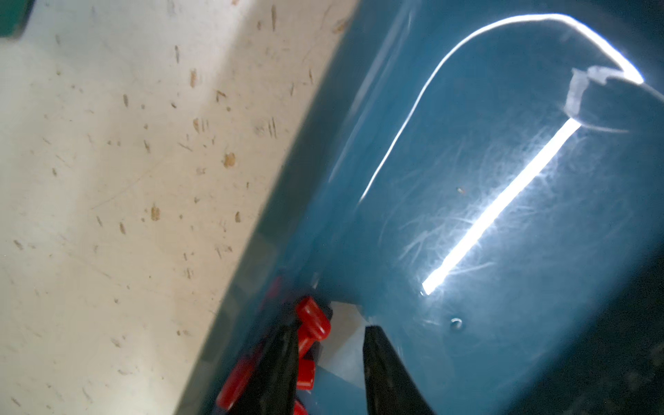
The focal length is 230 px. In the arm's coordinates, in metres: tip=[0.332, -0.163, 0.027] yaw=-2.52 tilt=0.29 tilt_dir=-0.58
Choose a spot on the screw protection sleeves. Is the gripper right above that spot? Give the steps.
Screw protection sleeves: at (313, 321)
Where the gripper would land: (332, 322)
Gap right in the image ~ -0.008 m
Gap up in the image ~ 0.002 m
Image right, in the arm's axes = (cos(yaw), sin(yaw)) = (cos(-2.52), sin(-2.52)) = (-0.813, -0.582)
Image up, in the arm's axes = (-sin(yaw), cos(yaw)) = (0.582, -0.813)
Move = gap right * image right + gap up * image up = -0.008 * (-0.813, -0.582) + 0.002 * (0.582, -0.813) = (0.008, 0.003) m
Goal = tip + move = (0.332, -0.163) + (0.008, 0.003) = (0.340, -0.160) m
Length of the move = sqrt(0.008**2 + 0.003**2) = 0.009 m
Lined up (within 0.02 m)? 0.009 < 0.02, so yes
